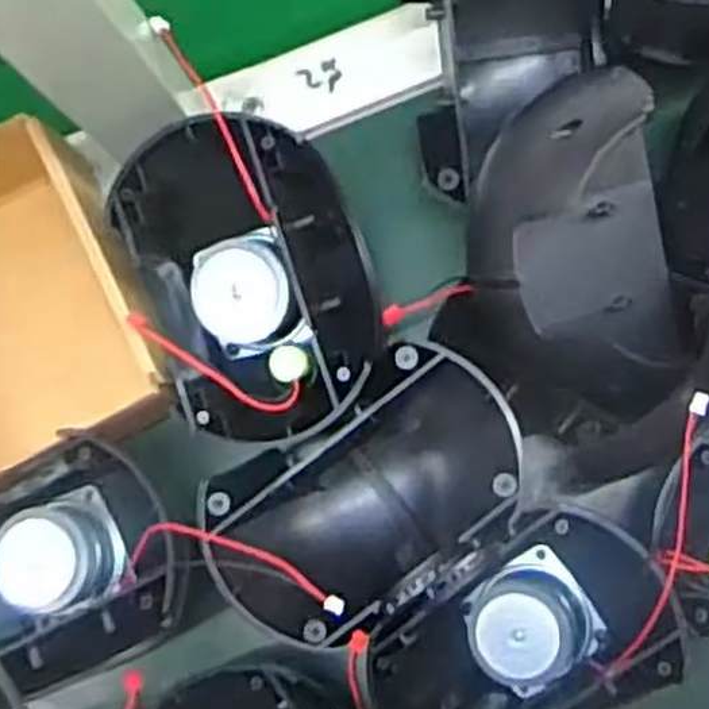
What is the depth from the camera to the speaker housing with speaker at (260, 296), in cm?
42.1
